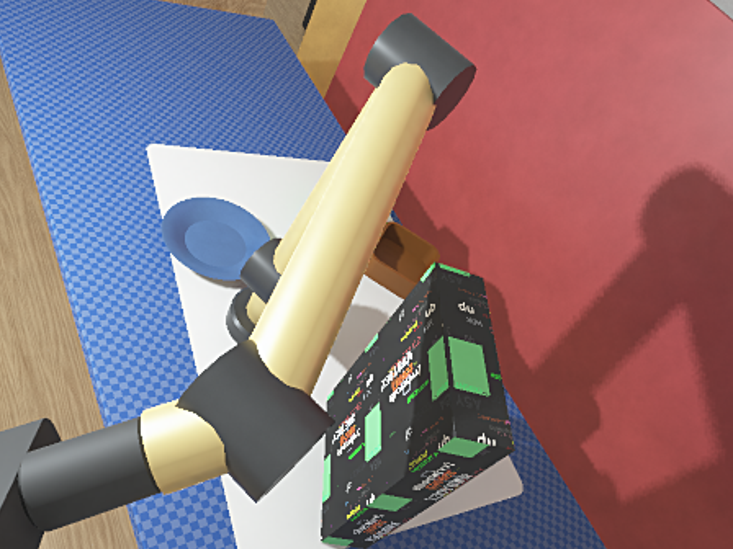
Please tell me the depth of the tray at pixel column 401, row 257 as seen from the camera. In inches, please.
40.5

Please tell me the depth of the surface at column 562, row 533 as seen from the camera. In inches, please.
31.4

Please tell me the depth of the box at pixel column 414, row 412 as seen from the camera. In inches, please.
20.4

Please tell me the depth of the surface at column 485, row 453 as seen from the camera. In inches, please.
18.4

